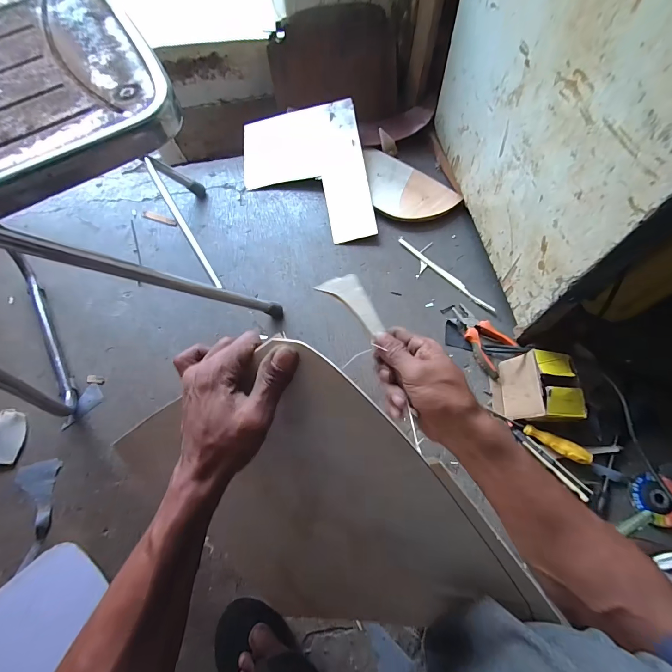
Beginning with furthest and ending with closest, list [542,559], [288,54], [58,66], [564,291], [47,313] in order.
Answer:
[288,54] → [47,313] → [564,291] → [58,66] → [542,559]

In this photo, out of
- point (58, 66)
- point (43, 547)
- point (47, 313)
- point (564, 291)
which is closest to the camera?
point (58, 66)

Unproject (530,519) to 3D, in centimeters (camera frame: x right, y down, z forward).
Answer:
(16.9, 15.9, 28.6)

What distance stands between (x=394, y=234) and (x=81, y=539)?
33.17 inches

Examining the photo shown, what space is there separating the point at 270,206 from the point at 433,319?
487mm

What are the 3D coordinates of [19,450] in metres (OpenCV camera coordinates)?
(-0.584, 0.211, 0.608)

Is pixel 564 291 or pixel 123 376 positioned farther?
pixel 123 376

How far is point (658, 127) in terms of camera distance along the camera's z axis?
32.3 centimetres

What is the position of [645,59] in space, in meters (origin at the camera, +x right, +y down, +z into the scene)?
(0.303, -0.271, 0.323)

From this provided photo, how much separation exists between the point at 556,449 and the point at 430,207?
1.851 feet

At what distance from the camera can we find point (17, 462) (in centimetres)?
60.1

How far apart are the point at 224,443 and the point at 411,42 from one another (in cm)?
106.3

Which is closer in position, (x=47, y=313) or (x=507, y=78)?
(x=507, y=78)

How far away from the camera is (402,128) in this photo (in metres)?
0.865

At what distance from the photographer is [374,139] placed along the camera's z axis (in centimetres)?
86.3

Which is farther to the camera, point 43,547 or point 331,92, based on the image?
point 331,92

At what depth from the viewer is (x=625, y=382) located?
636mm

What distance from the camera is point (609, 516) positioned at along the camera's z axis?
0.554m

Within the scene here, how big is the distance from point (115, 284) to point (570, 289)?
2.916 feet

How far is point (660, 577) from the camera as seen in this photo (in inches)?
10.45

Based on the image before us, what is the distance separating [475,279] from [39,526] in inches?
36.76

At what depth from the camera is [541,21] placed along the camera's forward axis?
444 mm

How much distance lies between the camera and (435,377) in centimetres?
30.3
